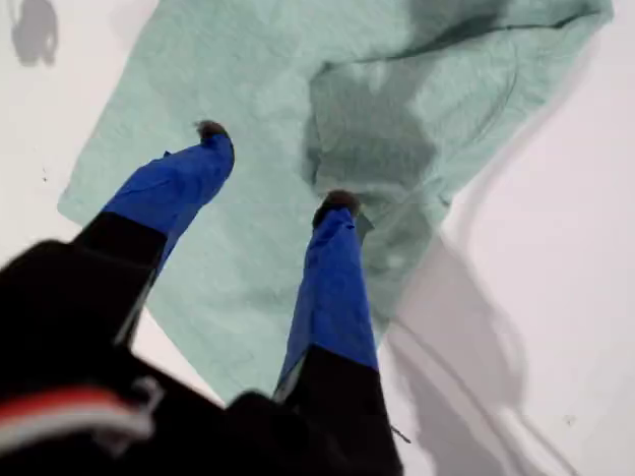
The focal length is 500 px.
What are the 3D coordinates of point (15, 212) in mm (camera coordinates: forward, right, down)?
(439, -264, -23)

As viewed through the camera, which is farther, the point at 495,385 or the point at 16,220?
the point at 16,220

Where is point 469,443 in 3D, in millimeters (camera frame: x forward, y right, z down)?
(304, 92, 124)

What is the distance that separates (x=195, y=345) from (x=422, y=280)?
0.620 feet

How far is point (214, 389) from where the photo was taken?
38.7 cm

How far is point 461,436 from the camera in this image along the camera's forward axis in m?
0.305

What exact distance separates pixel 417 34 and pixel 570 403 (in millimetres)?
212

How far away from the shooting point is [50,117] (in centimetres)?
39.2

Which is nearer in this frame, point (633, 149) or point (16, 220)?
point (633, 149)

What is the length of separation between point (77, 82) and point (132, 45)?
0.062 meters

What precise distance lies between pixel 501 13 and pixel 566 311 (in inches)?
6.01

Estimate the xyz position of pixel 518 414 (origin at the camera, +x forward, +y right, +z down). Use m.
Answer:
(0.287, 0.114, 0.100)

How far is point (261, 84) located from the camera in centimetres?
30.1

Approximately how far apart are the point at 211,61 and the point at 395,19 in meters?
0.119

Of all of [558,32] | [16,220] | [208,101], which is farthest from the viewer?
[16,220]

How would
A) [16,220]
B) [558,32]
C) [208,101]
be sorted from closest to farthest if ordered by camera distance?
[558,32]
[208,101]
[16,220]

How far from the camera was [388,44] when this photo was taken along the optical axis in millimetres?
262

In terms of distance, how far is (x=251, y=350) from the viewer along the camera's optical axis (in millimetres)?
361

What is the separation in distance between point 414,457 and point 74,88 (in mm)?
354

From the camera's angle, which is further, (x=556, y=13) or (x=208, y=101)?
(x=208, y=101)

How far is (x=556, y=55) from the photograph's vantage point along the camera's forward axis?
0.760ft

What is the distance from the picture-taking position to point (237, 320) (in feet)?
1.179

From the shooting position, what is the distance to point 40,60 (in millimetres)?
382
